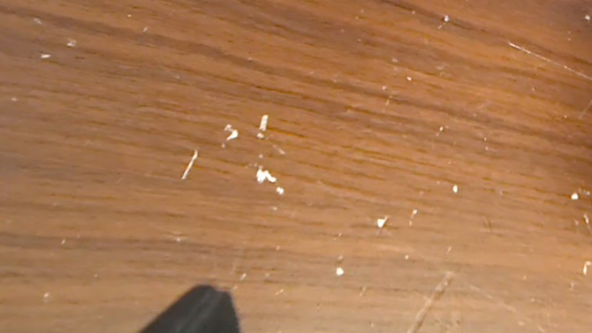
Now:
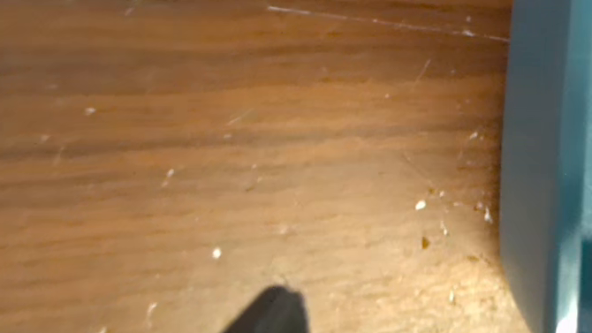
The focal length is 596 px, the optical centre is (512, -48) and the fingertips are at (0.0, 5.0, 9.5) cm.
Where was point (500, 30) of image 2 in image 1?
out of view
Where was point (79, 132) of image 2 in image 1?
[400, 90]
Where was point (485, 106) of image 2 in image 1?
out of view
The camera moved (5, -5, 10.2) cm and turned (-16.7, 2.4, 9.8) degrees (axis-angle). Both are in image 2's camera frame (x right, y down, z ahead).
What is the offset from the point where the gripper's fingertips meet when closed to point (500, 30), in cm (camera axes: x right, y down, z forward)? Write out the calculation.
Same point in image 1: out of view, so can't triangulate
Estimated depth ≈ 17.5 cm
Right of the camera ≈ -0.4 cm
Down from the camera ≈ 2.1 cm
From the fingertips = (right, down, depth) - fingertips = (-0.4, 2.1, 17.5) - (0.0, 5.0, 9.5) = (-0.4, -2.9, 8.0) cm
Between the fingers? no
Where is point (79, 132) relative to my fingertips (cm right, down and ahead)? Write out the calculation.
Same point in image 1: (400, 90)
Lens distortion: small
Corrected for the turn = (400, 90) rotated by (16.7, -2.4, -9.8) degrees = (387, -66)
Disparity in x = 387 - 79 = 308 px
Pixels from centre = 387 - 512 = -125 px
Depth = (focal length × move right - pixels from centre × move ahead) / disparity = (596 × 5 - (-125) × 10.2) / 308 = (2980 - (-1275)) / 308 = 4255 / 308 = 13.8 cm
Right of the camera ≈ -10.1 cm
Down from the camera ≈ 3.9 cm
From the fingertips = (right, down, depth) - fingertips = (-10.1, 3.9, 13.8) - (0.0, 5.0, 9.5) = (-10.1, -1.1, 4.3) cm
Between the fingers? no
